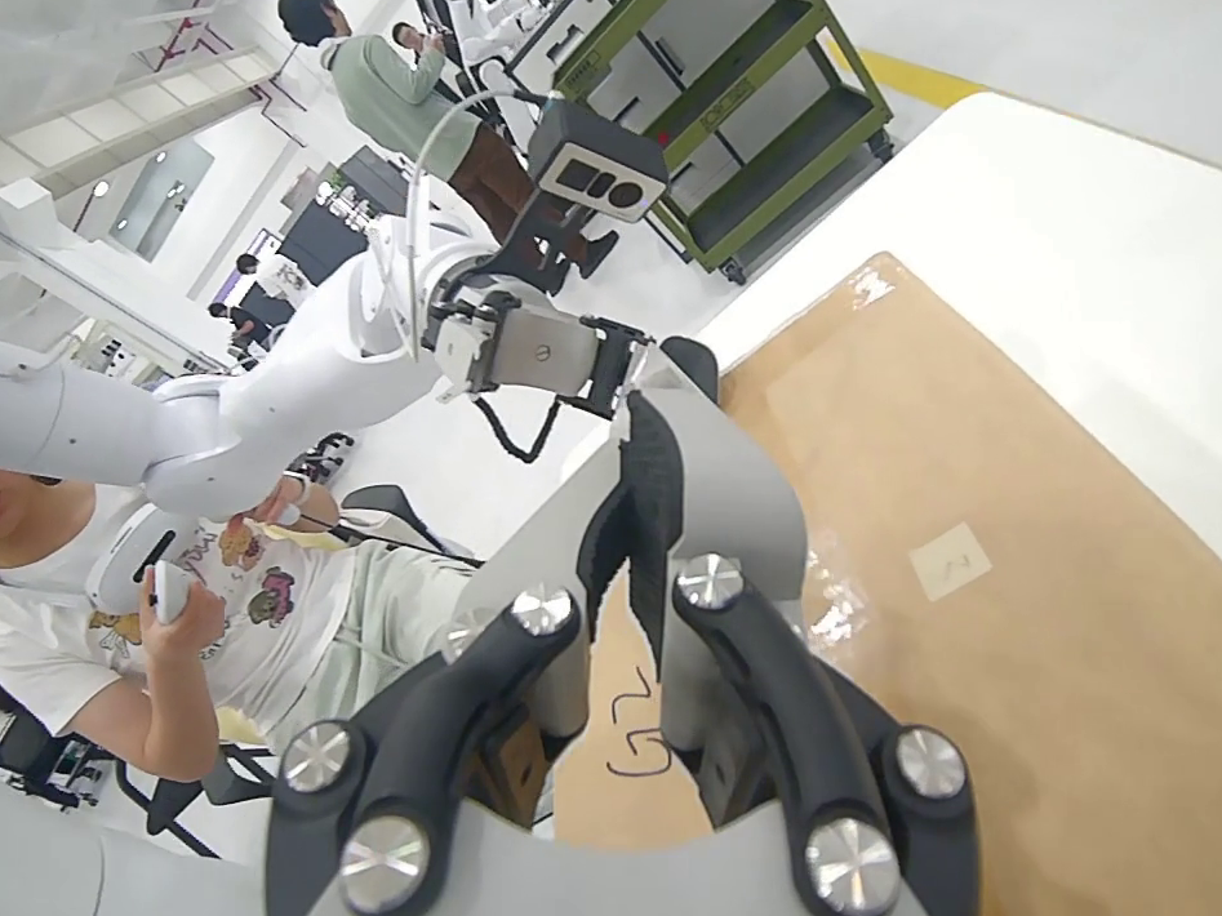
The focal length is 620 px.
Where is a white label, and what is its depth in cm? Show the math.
Location: (952, 557)
Edges: (919, 578), (980, 544)
Apparent size = √((980 - 919)² + (578 - 544)²) = 70 px
Physical size ≈ 2.0 cm
Depth = focal length × physical size / apparent size = 620 × 2.0 / 70 = 17.7 cm
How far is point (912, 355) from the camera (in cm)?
23.5
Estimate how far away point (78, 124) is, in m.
4.686
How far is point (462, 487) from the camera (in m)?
2.448
